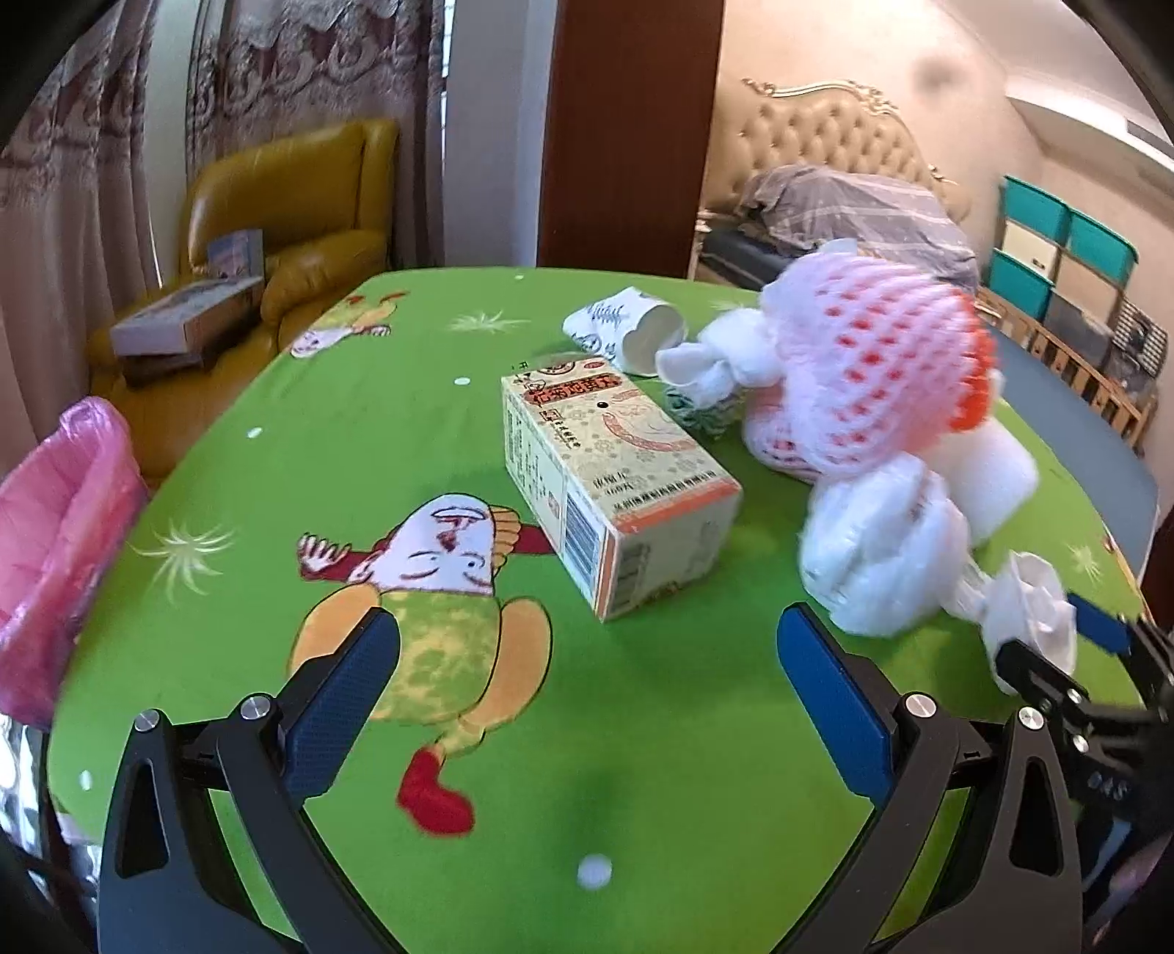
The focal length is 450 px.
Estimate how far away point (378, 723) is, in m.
0.12
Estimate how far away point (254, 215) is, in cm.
95.4
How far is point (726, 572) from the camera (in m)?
0.18
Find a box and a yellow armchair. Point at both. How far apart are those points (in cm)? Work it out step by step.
Box: pixel (637, 511), depth ≈ 13.6 cm
Yellow armchair: pixel (315, 190), depth ≈ 99.0 cm
Offset in the image plane ≈ 126.7 cm
Depth offset = 99.0 − 13.6 = 85.4 cm
Distance = √(offset in the image plane² + depth offset²) = √(126.7² + 85.4²) = 152.8 cm
